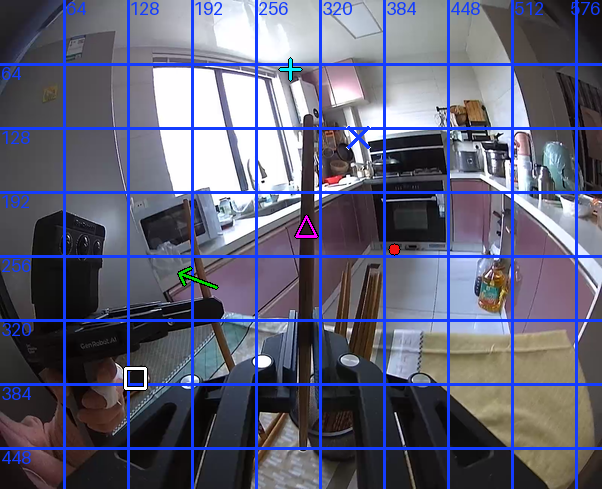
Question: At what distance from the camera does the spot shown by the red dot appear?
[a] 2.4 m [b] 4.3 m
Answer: a

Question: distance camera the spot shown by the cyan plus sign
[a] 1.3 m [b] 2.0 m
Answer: b

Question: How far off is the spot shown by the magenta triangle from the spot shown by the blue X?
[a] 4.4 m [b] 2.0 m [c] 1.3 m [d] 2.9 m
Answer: d

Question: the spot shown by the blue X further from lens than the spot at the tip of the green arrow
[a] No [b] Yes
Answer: b

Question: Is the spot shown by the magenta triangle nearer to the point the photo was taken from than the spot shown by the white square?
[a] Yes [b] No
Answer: a

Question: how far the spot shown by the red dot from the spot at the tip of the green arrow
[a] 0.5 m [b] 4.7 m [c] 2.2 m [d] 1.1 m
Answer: c

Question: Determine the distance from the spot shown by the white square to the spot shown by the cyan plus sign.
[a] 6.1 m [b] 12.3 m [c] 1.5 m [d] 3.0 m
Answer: d

